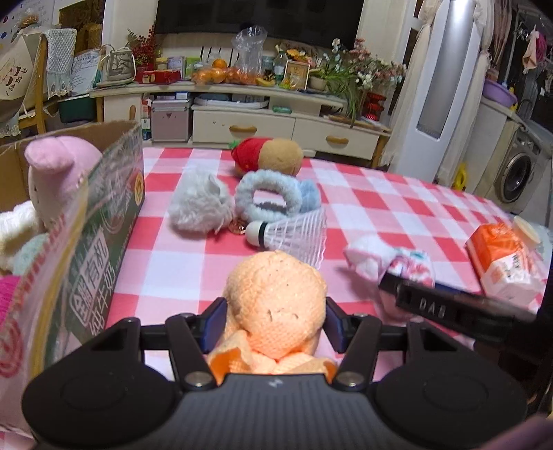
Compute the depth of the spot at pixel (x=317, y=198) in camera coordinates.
0.260 meters.

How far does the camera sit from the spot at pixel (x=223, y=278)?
0.217 meters.

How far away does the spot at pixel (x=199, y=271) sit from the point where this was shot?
0.217 meters.

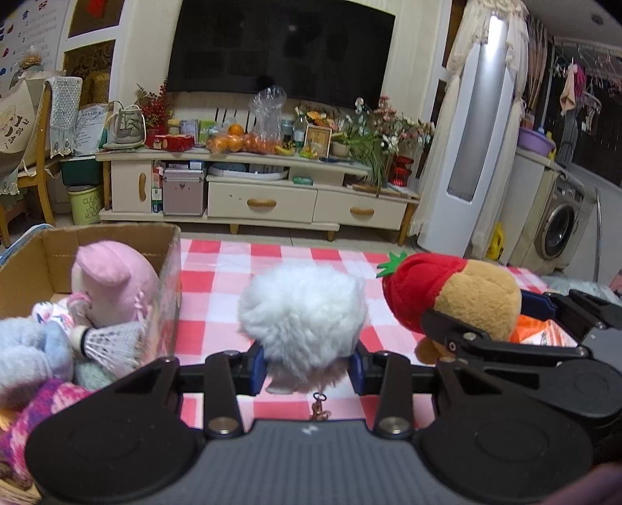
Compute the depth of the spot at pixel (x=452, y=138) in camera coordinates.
1.252 meters.

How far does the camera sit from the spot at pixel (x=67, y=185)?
1.064 meters.

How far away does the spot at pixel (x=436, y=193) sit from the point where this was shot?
1.390 meters.

